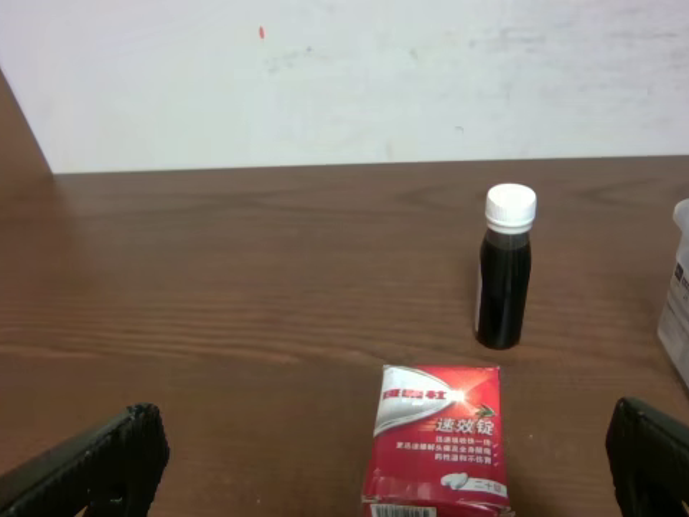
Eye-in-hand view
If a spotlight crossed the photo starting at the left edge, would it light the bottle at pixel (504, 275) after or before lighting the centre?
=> after
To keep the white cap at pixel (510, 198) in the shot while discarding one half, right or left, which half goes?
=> left
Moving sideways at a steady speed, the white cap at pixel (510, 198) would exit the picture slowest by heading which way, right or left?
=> left
